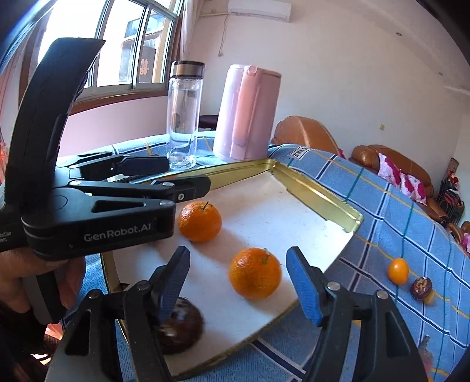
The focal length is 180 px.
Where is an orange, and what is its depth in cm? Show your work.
Pixel: (255, 269)
Opposite edges: (228, 273), (281, 273)
Apparent size = 281 − 228 = 53 px
Actual size ≈ 4.4 cm
Distance = focal length × actual size ÷ apparent size = 180 × 4.4 ÷ 53 = 14.9 cm
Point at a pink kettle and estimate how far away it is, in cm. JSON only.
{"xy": [250, 96], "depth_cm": 27.5}
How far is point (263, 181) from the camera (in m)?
0.317
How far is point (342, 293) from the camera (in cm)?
6.5
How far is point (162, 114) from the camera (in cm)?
165.9
